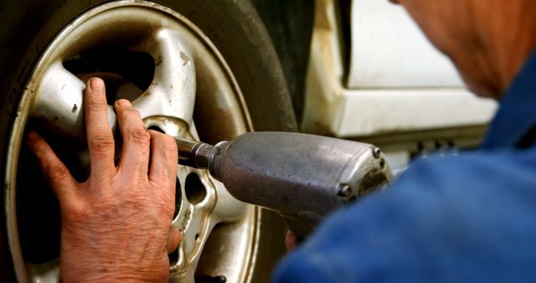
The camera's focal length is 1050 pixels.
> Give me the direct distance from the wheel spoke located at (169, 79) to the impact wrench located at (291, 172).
0.26m.
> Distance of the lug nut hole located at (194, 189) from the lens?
1.35m.
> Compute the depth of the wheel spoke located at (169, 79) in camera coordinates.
1.28m.
